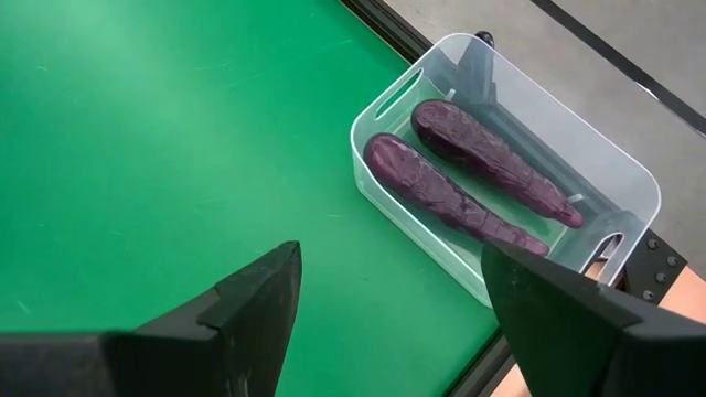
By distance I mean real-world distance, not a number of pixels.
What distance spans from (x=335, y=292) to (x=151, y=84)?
257 mm

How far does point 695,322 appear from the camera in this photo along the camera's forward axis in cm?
5.9

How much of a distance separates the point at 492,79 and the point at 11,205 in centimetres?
41.2

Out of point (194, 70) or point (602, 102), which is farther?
point (602, 102)

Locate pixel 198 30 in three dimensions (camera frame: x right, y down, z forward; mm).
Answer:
(-153, -167, 351)

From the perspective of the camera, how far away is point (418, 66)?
268 millimetres

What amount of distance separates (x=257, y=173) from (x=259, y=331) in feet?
0.838

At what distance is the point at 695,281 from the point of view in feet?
1.009

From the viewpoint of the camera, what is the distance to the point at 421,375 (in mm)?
279

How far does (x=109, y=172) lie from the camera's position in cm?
30.6

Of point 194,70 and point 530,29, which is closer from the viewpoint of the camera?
point 194,70

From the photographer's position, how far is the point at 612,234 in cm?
26.0

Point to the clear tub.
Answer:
(618, 175)

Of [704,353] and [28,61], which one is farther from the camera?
[28,61]

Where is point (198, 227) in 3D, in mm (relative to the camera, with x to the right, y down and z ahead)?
(-130, 24, 299)

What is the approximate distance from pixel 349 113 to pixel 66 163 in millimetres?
251

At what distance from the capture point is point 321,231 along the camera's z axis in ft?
1.003

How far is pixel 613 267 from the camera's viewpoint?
0.240 metres
